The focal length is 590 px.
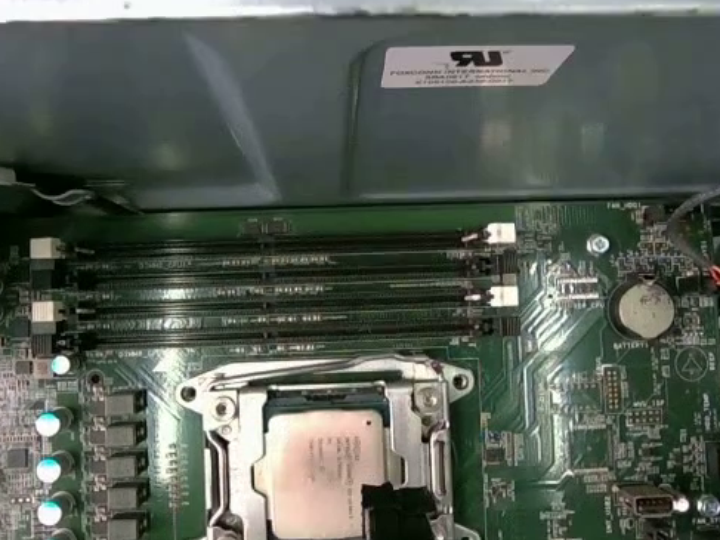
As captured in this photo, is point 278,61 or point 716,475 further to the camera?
point 716,475

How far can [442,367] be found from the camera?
0.20m

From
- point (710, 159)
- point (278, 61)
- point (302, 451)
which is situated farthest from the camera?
point (302, 451)

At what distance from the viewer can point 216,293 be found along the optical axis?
20.2 cm

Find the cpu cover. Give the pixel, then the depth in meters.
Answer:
(240, 478), 0.193 meters

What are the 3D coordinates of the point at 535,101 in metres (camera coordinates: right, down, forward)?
(0.035, -0.033, 0.116)

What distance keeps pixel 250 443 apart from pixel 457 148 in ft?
0.38

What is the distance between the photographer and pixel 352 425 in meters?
0.19

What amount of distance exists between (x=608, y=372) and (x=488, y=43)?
0.15 m

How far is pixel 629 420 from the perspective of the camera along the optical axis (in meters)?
0.21

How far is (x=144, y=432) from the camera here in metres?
0.20

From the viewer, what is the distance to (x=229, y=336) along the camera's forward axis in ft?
0.66

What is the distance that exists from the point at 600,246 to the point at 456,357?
66 mm

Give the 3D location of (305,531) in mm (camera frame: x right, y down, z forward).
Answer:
(-18, 87, 191)

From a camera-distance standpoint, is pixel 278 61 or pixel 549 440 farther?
pixel 549 440

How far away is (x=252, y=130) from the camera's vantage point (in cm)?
13.2

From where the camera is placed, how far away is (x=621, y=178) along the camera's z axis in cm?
18.9

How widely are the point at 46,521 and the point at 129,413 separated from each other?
1.70 inches
